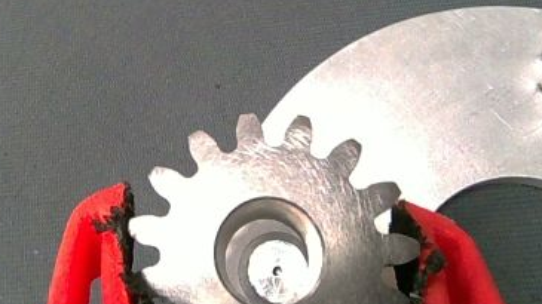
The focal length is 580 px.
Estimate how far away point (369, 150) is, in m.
0.13
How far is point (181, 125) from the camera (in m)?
0.14
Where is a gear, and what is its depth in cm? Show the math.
Pixel: (268, 239)
Endpoints: (147, 284), (417, 242)
Size in the image = sqrt((417 - 147)^2 + (284 - 242)^2) = 273 px
Actual size ≈ 3.8 cm
Distance from the camera = focal length * actual size / size in the image = 580 * 3.8 / 273 = 8.1 cm
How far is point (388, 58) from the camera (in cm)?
13.7
